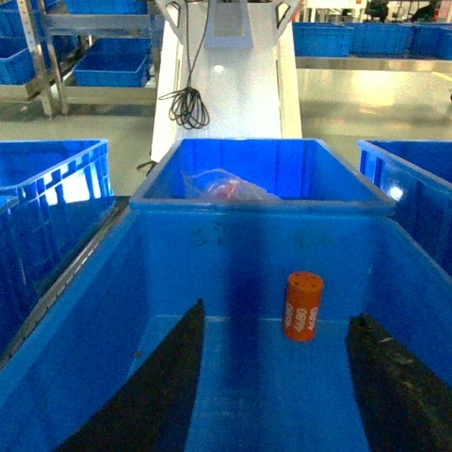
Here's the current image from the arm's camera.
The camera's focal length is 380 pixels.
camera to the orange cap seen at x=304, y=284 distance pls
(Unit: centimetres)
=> Roughly 46.2 cm
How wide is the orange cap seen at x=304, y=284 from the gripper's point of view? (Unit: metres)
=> Roughly 0.041 m
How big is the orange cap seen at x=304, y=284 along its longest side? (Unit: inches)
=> Roughly 3.5 in
